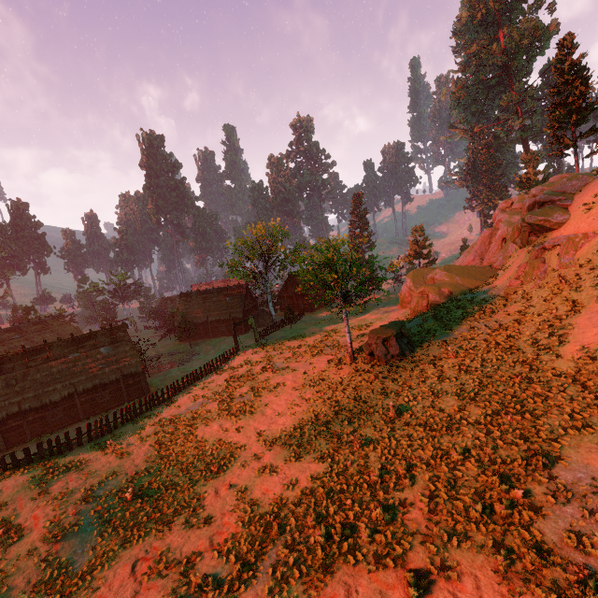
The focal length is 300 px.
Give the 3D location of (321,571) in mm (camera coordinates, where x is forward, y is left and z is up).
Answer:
(9664, -740, -8803)

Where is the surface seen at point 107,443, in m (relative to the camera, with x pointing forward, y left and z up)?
(19.19, 12.26, -9.26)

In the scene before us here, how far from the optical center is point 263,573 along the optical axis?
1020 centimetres

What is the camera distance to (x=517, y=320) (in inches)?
797

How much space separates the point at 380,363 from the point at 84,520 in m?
19.3

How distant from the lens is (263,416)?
21.2 meters

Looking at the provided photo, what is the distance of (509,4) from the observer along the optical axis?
2405 inches

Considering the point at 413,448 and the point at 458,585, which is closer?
the point at 458,585

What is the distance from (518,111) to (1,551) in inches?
3599

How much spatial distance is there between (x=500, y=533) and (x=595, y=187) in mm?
24642

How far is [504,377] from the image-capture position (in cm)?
1553

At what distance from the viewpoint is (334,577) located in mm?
9422

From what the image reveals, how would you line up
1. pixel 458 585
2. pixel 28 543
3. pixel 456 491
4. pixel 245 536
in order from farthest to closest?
pixel 28 543
pixel 245 536
pixel 456 491
pixel 458 585

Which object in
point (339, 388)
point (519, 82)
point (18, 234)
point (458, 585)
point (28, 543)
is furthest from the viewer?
point (18, 234)

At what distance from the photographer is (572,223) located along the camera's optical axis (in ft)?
69.6

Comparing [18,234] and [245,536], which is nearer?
[245,536]

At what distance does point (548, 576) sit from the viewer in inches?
313

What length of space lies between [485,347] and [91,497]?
78.8 ft

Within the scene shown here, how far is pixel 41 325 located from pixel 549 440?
61.4 meters

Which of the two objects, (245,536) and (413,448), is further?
(413,448)

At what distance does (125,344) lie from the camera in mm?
34000

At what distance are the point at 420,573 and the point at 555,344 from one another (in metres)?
13.5

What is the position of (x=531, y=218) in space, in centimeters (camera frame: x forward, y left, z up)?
(2388, -1854, 645)
